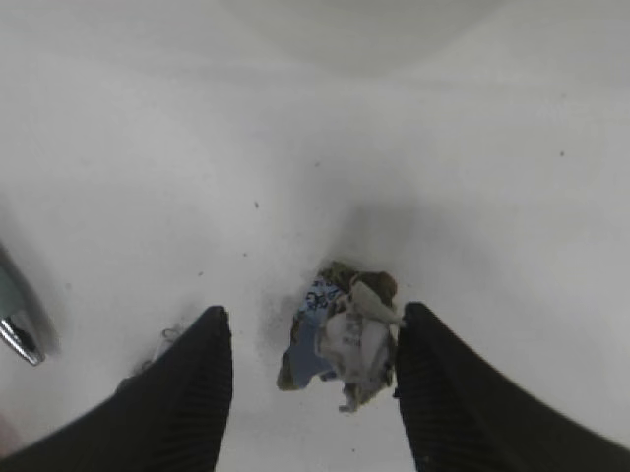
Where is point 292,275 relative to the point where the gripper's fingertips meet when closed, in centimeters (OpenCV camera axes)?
(-0.6, -0.8, 2.5)

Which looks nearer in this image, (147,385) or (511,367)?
(147,385)

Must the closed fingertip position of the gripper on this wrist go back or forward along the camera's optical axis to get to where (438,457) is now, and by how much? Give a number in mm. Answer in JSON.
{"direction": "back", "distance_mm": 31}

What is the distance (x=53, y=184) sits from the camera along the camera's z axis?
14.2cm

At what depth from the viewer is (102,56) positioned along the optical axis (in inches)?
5.42

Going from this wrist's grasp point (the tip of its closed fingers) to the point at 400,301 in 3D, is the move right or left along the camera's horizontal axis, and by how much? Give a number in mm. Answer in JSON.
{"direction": "right", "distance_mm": 27}

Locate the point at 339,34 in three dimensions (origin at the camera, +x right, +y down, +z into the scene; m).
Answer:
(0.006, -0.052, 0.137)

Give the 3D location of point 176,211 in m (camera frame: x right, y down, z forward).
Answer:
(-0.042, -0.002, 0.144)

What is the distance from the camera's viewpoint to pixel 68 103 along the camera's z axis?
0.139 meters

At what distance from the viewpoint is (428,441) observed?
95mm

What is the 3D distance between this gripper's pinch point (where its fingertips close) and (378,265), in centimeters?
3.4

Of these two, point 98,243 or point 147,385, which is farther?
point 98,243

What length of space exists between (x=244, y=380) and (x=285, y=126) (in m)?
0.079

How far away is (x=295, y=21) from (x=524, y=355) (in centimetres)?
12.1

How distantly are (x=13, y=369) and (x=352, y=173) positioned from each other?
120 mm

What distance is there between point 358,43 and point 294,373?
3.73 inches

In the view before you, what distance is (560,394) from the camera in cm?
15.2

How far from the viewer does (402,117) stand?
0.461 feet

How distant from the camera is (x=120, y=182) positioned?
0.142 m

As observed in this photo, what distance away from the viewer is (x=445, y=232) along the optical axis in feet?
0.475

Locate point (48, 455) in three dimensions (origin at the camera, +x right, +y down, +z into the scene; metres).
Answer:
(-0.034, 0.031, 0.062)

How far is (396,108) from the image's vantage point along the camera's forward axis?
140 millimetres

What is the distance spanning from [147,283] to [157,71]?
0.205 ft

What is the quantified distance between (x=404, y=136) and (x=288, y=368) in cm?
7.4
